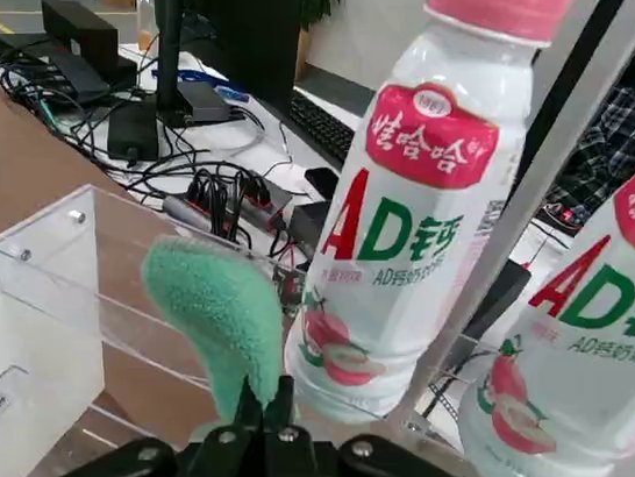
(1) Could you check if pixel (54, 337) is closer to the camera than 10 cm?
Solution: No
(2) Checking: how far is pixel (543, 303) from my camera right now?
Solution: 18.8 cm
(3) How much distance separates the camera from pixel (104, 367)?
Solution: 42.0 cm
